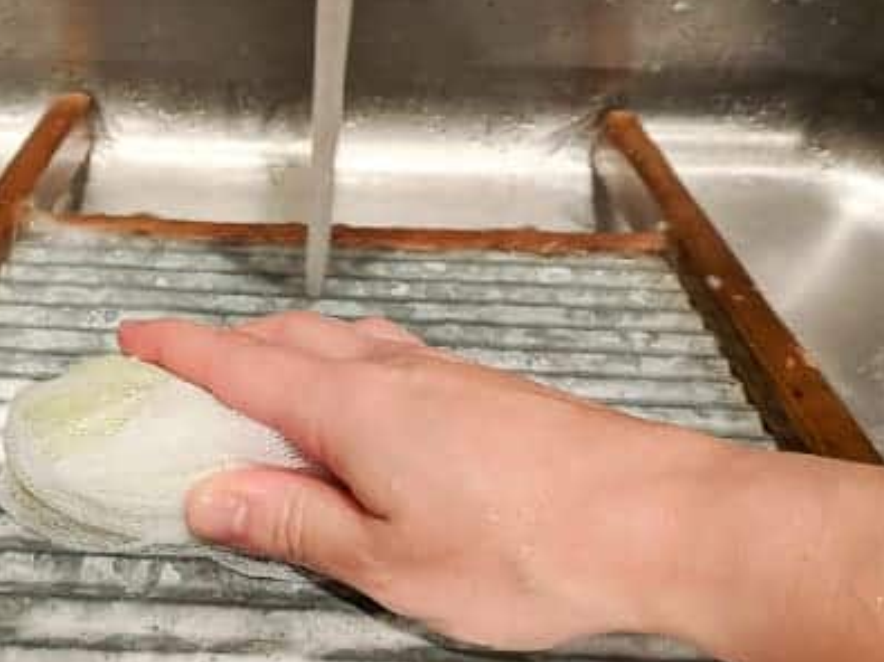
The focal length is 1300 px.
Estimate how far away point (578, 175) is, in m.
0.724
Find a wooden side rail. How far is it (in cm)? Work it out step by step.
Pixel: (741, 314)
Edge pixels: (612, 112), (853, 461)
Size in pixels = sqrt((853 - 612)**2 + (461 - 112)**2) = 424 px
Real size ~ 16.0 cm
Distance = focal length * real size / size in pixels = 1300 * 16.0 / 424 = 49.1 cm
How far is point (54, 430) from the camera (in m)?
0.422
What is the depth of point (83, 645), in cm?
38.9
